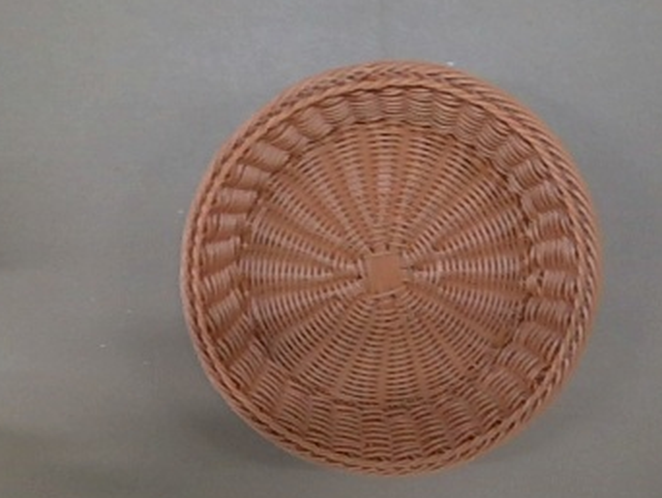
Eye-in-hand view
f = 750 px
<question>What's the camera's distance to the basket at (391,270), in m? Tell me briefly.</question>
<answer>Relative to the camera, the basket at (391,270) sits at a depth of 0.568 m.</answer>
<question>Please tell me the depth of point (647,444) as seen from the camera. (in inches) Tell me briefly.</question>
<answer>Seen from the camera, point (647,444) lies at a depth of 23.4 in.</answer>
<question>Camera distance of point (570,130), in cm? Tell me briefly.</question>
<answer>The distance from the camera to point (570,130) is 56.6 cm.</answer>
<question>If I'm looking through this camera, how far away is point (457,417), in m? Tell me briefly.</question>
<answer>The estimated depth of point (457,417) from the camera is 0.561 m.</answer>
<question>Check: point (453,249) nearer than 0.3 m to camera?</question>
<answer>no</answer>
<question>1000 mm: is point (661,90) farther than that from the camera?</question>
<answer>no</answer>
